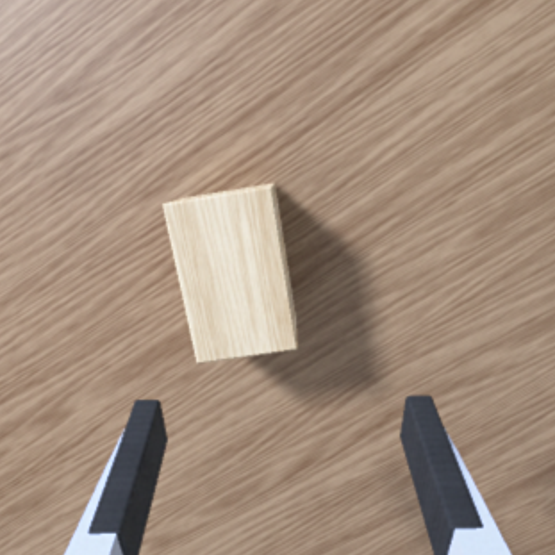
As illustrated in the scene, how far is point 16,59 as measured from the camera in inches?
8.52

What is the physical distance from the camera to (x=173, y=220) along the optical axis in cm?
18.6

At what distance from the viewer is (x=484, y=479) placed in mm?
258

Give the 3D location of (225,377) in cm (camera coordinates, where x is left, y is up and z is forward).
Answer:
(2.6, -5.2, 24.7)

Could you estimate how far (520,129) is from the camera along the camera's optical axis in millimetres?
219

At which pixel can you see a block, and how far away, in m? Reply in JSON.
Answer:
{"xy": [232, 273], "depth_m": 0.190}

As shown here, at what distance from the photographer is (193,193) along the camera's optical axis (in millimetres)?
227

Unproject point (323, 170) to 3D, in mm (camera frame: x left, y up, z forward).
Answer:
(-22, 49, 224)

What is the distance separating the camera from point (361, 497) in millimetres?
261

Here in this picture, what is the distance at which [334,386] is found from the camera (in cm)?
24.7

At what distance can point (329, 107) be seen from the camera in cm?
21.8
